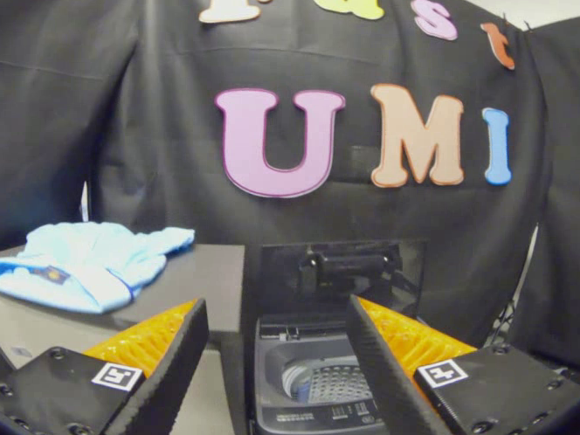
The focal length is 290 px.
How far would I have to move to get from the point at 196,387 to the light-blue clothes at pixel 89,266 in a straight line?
It's about 175 mm.

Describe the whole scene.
A black curtain decorated with colourful cutout letters hangs behind an open top-loading washing machine. To the left, a crumpled light-blue cloth lies on a grey surface. Two black gripper fingers with orange pads reach in from the bottom corners.

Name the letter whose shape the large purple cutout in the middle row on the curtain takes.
The letter U

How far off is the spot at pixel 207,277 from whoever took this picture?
Somewhere near 334 mm.

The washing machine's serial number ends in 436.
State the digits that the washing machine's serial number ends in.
The washing machine's serial number ends in 436.

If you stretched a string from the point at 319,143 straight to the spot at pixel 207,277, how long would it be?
Straight line: 469 mm.

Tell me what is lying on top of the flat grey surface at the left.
A crumpled light-blue cloth

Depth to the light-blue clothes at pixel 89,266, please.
Maybe 240 mm.

